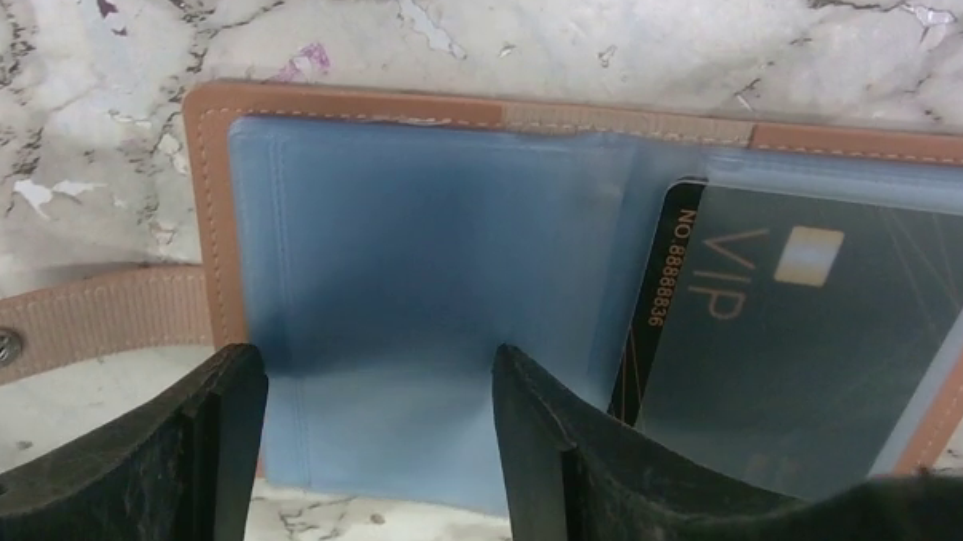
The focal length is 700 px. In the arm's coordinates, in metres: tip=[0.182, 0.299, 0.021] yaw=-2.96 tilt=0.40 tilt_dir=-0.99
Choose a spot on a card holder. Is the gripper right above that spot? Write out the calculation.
Card holder: pixel (422, 238)
Going straight down, the gripper lands at: (379, 351)
Offset right in the picture ≈ 0.009 m
Offset up in the picture ≈ 0.029 m
Picture right, in the arm's axes = (cos(yaw), sin(yaw)) = (cos(-2.96), sin(-2.96)) = (-0.984, -0.181)
Picture up, in the arm's axes = (-sin(yaw), cos(yaw)) = (0.181, -0.984)
Move = offset right × picture right + offset up × picture up = 0.009 × (-0.984, -0.181) + 0.029 × (0.181, -0.984) = (-0.004, -0.030) m
New position = tip + move = (0.182, 0.299) + (-0.004, -0.030) = (0.178, 0.269) m
Distance to move = √((-0.004)² + (-0.030)²) = 0.030 m
Lined up (within 0.02 m)? 0.030 ≥ 0.02, so no
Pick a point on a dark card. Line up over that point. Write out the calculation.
Dark card: pixel (805, 302)
Going straight down, the gripper lands at: (379, 351)
Offset right in the picture ≈ 0.083 m
Offset up in the picture ≈ 0.019 m
Picture right, in the arm's axes = (cos(yaw), sin(yaw)) = (cos(-2.96), sin(-2.96)) = (-0.984, -0.181)
Picture up, in the arm's axes = (-sin(yaw), cos(yaw)) = (0.181, -0.984)
Move = offset right × picture right + offset up × picture up = 0.083 × (-0.984, -0.181) + 0.019 × (0.181, -0.984) = (-0.078, -0.034) m
New position = tip + move = (0.182, 0.299) + (-0.078, -0.034) = (0.104, 0.265) m
Distance to move = √((-0.078)² + (-0.034)²) = 0.085 m
Lined up before the move (within 0.02 m)? 0.085 ≥ 0.02, so no
